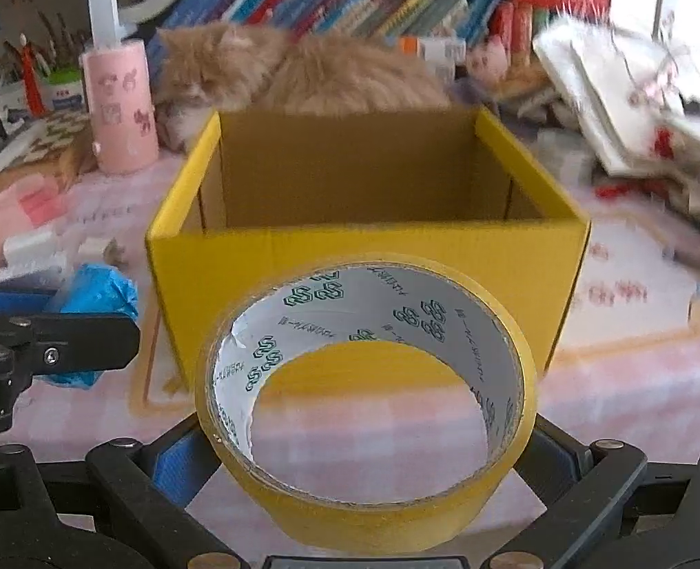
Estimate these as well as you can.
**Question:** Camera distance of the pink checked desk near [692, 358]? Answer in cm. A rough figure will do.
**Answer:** Roughly 34 cm from the viewpoint.

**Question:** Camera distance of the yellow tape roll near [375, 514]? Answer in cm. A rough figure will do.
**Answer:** Roughly 9 cm from the viewpoint.

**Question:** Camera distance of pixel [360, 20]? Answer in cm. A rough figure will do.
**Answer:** Roughly 77 cm from the viewpoint.

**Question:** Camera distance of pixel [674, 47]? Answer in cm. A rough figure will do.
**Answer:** Roughly 70 cm from the viewpoint.

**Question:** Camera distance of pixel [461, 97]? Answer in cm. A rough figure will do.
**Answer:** Roughly 76 cm from the viewpoint.

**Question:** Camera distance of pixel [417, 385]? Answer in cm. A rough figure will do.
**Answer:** Roughly 32 cm from the viewpoint.

